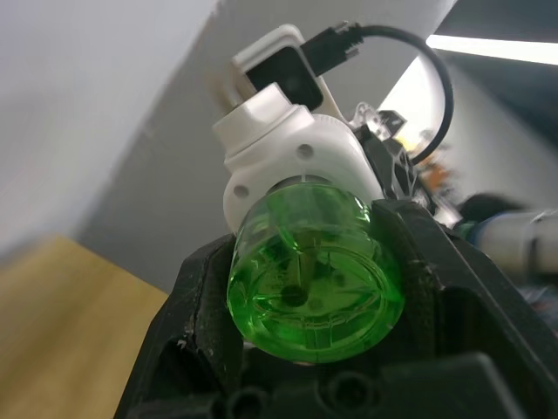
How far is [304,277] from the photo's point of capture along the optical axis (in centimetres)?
8.7

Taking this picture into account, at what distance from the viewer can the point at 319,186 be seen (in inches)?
4.02

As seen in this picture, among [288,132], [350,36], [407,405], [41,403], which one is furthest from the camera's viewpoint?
[41,403]

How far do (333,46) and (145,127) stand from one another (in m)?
0.545

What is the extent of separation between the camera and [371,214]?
9.9 centimetres

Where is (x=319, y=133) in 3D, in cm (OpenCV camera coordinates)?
(1.3, -2.4, 11.3)

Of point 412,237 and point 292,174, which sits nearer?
point 412,237

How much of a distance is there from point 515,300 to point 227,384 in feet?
0.196

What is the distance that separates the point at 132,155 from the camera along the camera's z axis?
67.1 cm

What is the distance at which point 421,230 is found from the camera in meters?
0.079

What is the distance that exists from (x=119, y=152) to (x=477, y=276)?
0.700 metres

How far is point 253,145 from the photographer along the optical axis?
0.114 meters

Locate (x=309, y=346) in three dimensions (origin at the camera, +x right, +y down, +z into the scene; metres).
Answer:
(0.008, 0.038, 0.093)

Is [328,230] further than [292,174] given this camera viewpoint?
No

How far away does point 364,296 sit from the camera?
0.289ft

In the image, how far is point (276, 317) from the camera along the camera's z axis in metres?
0.091

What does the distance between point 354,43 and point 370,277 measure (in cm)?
15.7

